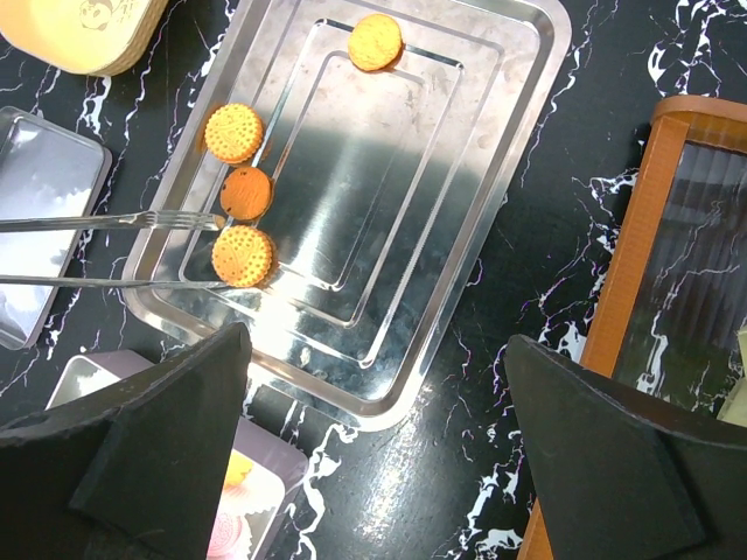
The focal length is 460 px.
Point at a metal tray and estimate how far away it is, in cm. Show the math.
Pixel: (390, 166)
Edge pixels: (197, 101), (488, 228)
Size in the image = √((488 - 197)² + (228 - 101)²) = 318 px
Actual size ≈ 25.6 cm
Distance from the camera = focal length · actual size / size in the image = 460 · 25.6 / 318 = 37.0 cm
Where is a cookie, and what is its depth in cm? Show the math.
Pixel: (375, 43)
Edge pixels: (354, 63), (395, 22)
Size in the image = √((395 - 354)² + (63 - 22)²) = 58 px
Actual size ≈ 4.4 cm
Distance from the camera = focal length · actual size / size in the image = 460 · 4.4 / 58 = 34.9 cm
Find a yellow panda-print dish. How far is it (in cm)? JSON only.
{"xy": [95, 37], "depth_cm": 40.1}
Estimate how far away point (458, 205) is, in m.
0.342
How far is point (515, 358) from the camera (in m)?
0.138
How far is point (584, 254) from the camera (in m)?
0.326
